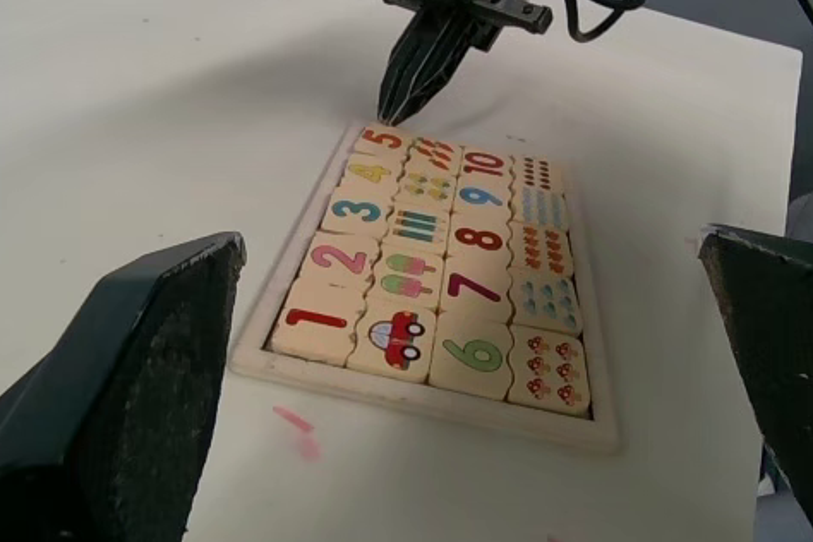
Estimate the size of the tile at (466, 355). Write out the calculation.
Real span ≈ 2.6 cm
Edge pixels: (434, 349), (506, 363)
Span in the image = √((506 − 434)² + (363 − 349)²) = 73 px
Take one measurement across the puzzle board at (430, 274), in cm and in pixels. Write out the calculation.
Real span ≈ 12.8 cm
Edge pixels: (287, 244), (595, 309)
Span in the image = √((595 − 287)² + (309 − 244)²) = 315 px
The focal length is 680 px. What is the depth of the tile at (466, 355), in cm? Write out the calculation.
Distance = focal length × real span / span in the image = 680 × 2.6 / 73 = 24.2 cm
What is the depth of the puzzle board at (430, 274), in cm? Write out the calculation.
Distance = focal length × real span / span in the image = 680 × 12.8 / 315 = 27.6 cm
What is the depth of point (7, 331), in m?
0.211
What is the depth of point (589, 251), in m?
0.313
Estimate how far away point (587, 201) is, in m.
0.355
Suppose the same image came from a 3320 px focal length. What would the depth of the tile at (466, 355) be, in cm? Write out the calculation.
Distance = focal length × real span / span in the image = 3320 × 2.6 / 73 = 118.2 cm
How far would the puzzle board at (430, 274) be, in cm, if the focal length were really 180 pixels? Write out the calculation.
Distance = focal length × real span / span in the image = 180 × 12.8 / 315 = 7.3 cm
